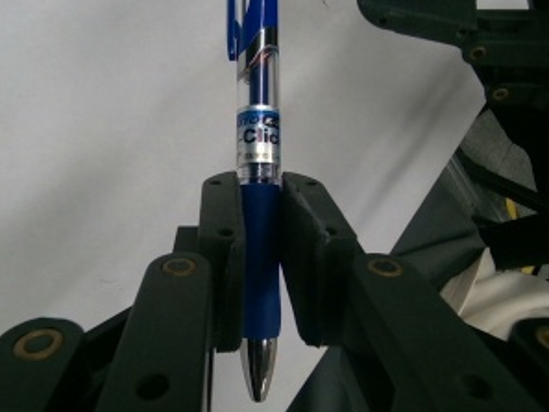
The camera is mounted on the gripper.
Q1. Estimate the camera's range to the spot at x=36, y=200. In cm, please.
A1. Its depth is about 13.0 centimeters.

Q2. Camera distance of the spot at x=174, y=108 (cm)?
A2. I'd say 16.2 centimeters.

Q3. For this photo, is the pen at x=257, y=121 or the spot at x=427, y=12 closer to the camera?
A3. Pretty sure it's the pen at x=257, y=121.

Q4. Between the spot at x=300, y=327 and the spot at x=30, y=145, which is nearer the lens?
A4. Pretty sure it's the spot at x=300, y=327.

Q5. Checking: how far is the pen at x=257, y=121 from the spot at x=76, y=242 (cm)?
A5. Close to 8.3 centimeters.

Q6. What's the z-distance of the spot at x=355, y=252 from the camera (cm)?
A6. Roughly 8.3 centimeters from the viewpoint.

Q7. How far from the spot at x=300, y=327 is the spot at x=36, y=200 (cm)?
A7. Somewhere around 10.1 centimeters.

Q8. Depth of the spot at x=76, y=242 from the viewer (cm)?
A8. Close to 13.6 centimeters.

